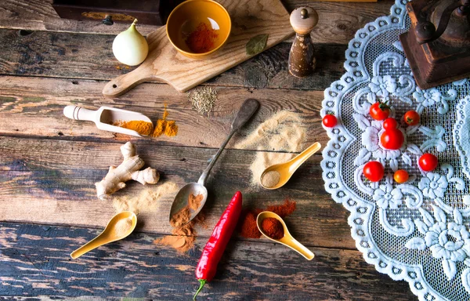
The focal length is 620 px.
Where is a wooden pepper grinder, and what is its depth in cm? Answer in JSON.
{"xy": [302, 41], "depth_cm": 87.6}
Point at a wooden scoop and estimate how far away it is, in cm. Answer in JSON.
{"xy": [106, 117], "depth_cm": 91.0}
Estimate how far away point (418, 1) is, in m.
0.872
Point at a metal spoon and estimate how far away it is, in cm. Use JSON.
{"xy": [200, 183], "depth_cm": 88.4}
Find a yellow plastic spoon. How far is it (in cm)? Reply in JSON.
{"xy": [110, 233], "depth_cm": 87.3}
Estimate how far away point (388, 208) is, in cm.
86.1
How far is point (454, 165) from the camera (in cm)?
87.5
